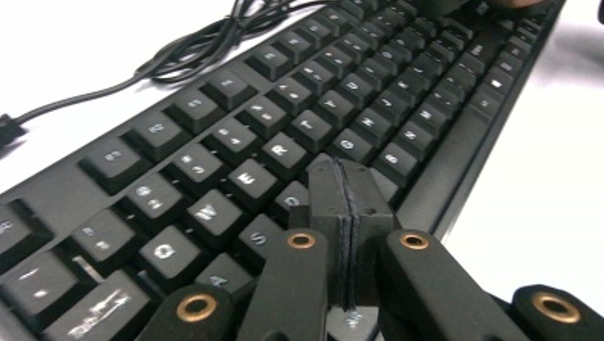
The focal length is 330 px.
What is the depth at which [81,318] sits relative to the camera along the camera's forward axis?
0.092m

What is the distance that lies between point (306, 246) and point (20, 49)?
0.620 feet

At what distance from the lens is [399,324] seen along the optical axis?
0.065 m

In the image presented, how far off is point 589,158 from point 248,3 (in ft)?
0.752

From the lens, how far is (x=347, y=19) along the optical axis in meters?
0.203

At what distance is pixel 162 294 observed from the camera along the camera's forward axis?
0.102 m

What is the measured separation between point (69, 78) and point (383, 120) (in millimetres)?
154

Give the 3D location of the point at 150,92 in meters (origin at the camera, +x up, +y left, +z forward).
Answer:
(0.039, 0.076, 0.166)

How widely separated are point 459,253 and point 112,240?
0.446 ft

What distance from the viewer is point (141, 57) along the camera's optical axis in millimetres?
179

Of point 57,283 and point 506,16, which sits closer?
point 57,283

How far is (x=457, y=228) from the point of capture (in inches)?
6.00

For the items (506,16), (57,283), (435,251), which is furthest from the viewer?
(506,16)

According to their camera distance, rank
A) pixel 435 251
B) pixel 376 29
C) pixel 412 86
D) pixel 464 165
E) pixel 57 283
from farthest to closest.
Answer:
pixel 376 29, pixel 412 86, pixel 464 165, pixel 57 283, pixel 435 251

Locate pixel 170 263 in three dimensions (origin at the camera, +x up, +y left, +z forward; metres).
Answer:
(-0.029, 0.041, 0.104)

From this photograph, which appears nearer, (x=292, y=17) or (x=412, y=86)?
(x=412, y=86)

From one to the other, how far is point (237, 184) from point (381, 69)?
0.105m

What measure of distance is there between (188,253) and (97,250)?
0.088ft

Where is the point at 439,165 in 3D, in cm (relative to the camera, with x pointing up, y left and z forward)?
(0.2, -6.3, 15.1)

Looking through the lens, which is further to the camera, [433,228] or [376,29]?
[376,29]

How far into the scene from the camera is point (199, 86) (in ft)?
0.493

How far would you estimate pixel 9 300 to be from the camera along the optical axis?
3.68 inches

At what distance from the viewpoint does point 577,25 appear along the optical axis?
11.36 inches
